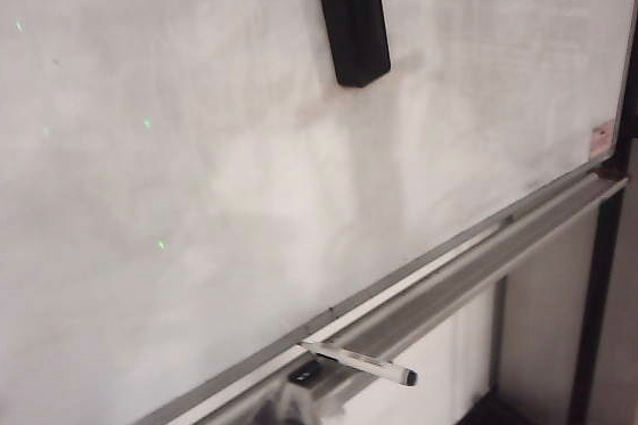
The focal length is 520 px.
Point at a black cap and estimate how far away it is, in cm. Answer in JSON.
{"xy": [309, 373], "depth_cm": 52.5}
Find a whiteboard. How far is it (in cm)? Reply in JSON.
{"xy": [180, 162], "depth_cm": 39.5}
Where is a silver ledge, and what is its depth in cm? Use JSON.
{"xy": [489, 266], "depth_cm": 70.9}
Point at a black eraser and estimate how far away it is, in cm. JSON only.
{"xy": [351, 8], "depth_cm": 44.6}
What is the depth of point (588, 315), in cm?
129.8
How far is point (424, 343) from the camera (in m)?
1.325
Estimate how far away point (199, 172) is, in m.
0.409
